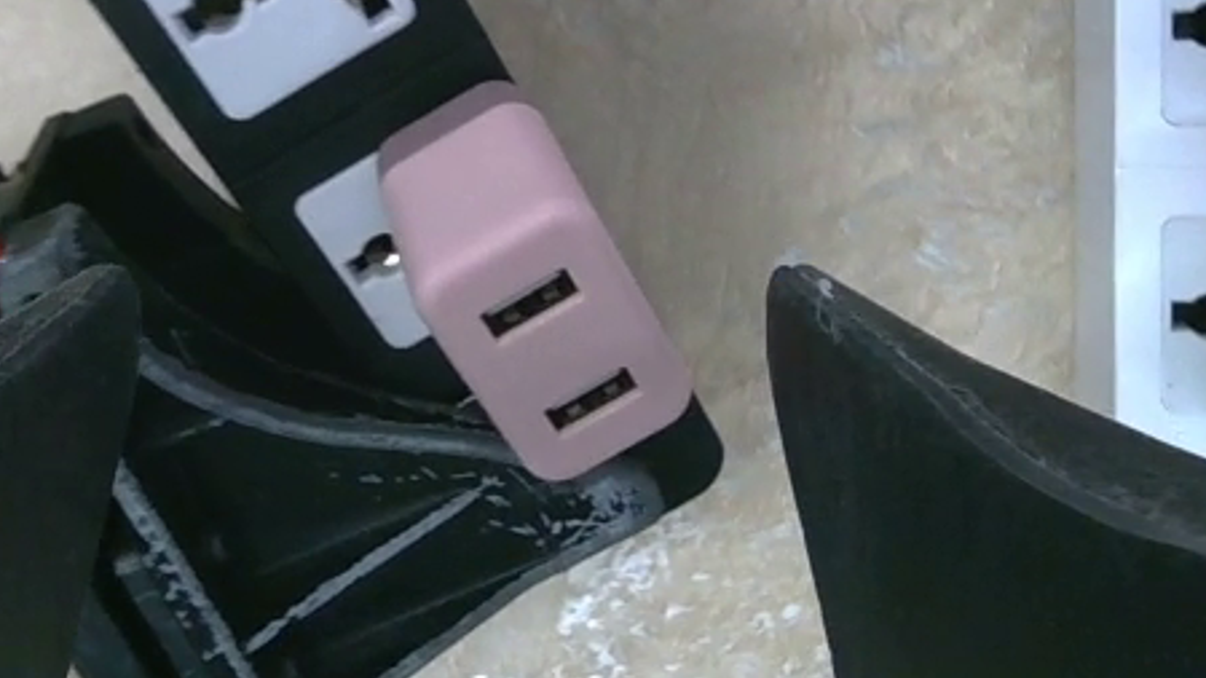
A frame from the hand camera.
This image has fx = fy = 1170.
* **the dusty-pink USB charger plug near column 523, row 288 maximum length:** 5.4 centimeters.
* **the dusty-pink USB charger plug near column 523, row 288 grasp width:** 2.5 centimeters.
* **3D dist the dusty-pink USB charger plug near column 523, row 288 to the white power strip near column 1188, row 172:** 12.5 centimeters.
